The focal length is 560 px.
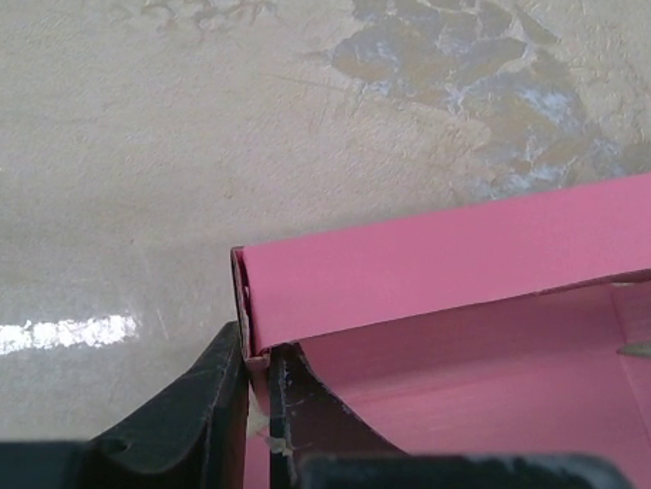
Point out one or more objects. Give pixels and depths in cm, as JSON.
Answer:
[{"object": "paper box", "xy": [496, 262], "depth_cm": 11.7}]

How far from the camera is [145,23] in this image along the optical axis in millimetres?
215

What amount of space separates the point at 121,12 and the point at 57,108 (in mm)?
48

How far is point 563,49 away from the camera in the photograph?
0.24 metres

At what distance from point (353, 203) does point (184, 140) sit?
6.7 centimetres

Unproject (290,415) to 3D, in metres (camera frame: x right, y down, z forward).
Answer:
(-0.006, 0.027, 0.088)

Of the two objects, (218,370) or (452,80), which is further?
(452,80)

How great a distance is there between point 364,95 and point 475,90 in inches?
1.81

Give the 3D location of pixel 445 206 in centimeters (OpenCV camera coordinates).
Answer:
(4.5, -1.4, 21.1)

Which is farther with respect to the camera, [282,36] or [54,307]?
[282,36]

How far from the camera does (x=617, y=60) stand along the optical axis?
24.1cm

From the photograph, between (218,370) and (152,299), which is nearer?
(218,370)

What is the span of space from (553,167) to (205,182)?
135 mm

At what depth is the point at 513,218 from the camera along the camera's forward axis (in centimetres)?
12.1

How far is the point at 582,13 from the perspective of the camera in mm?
246

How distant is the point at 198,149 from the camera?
0.666 feet

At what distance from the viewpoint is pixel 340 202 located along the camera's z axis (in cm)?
20.5

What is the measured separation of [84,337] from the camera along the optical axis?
0.586ft
